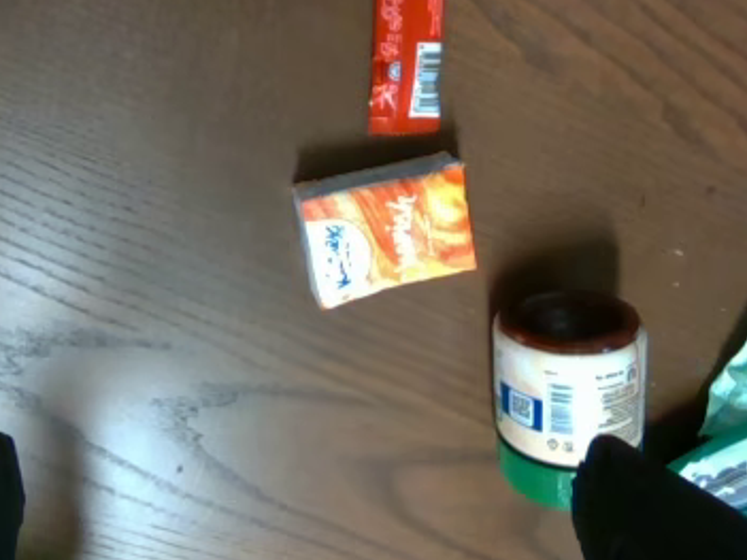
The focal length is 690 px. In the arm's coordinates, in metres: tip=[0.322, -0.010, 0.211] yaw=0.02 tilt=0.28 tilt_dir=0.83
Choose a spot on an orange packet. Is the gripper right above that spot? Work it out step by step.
Orange packet: at (384, 218)
Spot straight below the gripper: (193, 182)
Error right in the picture ≈ 0.077 m
Error up in the picture ≈ -0.012 m
Picture right, in the arm's axes = (cos(yaw), sin(yaw)) = (cos(0.02), sin(0.02)) = (1.000, 0.020)
Picture up, in the arm's axes = (-sin(yaw), cos(yaw)) = (-0.020, 1.000)
Move = error right × picture right + error up × picture up = 0.077 × (1.000, 0.020) + (-0.012) × (-0.020, 1.000) = (0.077, -0.010) m
Goal = tip + move = (0.322, -0.010) + (0.077, -0.010) = (0.399, -0.020) m
Length of the move = √(0.077² + (-0.010)²) = 0.078 m
Lined up (within 0.02 m)? 0.078 ≥ 0.02, so no
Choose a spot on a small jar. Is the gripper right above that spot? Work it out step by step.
Small jar: at (569, 337)
Spot straight below the gripper: (193, 182)
Error right in the picture ≈ 0.158 m
Error up in the picture ≈ -0.064 m
Picture right, in the arm's axes = (cos(yaw), sin(yaw)) = (cos(0.02), sin(0.02)) = (1.000, 0.020)
Picture up, in the arm's axes = (-sin(yaw), cos(yaw)) = (-0.020, 1.000)
Move = error right × picture right + error up × picture up = 0.158 × (1.000, 0.020) + (-0.064) × (-0.020, 1.000) = (0.159, -0.061) m
Goal = tip + move = (0.322, -0.010) + (0.159, -0.061) = (0.481, -0.071) m
Length of the move = √(0.159² + (-0.061)²) = 0.170 m
Lined up (within 0.02 m)? 0.170 ≥ 0.02, so no
